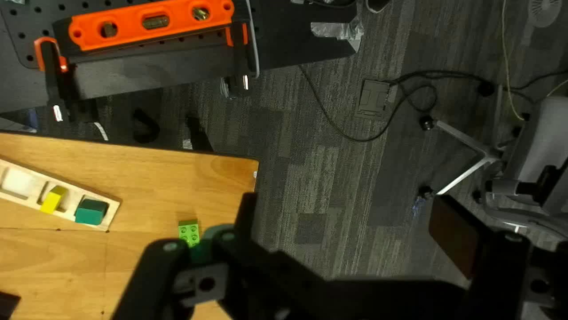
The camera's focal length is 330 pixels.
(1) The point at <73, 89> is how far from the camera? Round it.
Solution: 0.4 m
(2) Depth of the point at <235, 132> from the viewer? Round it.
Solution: 1.4 m
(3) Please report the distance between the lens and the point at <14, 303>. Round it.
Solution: 0.5 m
